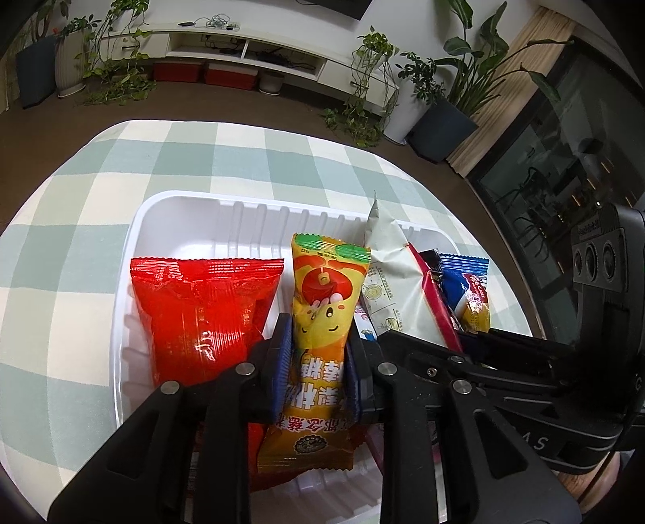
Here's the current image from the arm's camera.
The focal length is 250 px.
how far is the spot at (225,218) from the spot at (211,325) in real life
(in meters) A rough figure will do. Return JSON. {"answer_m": 0.09}
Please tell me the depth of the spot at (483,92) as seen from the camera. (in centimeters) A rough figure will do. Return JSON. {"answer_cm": 140}
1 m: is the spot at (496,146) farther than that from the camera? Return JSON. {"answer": true}
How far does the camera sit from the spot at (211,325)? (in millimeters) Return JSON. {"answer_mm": 99}
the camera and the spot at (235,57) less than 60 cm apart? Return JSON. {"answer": false}
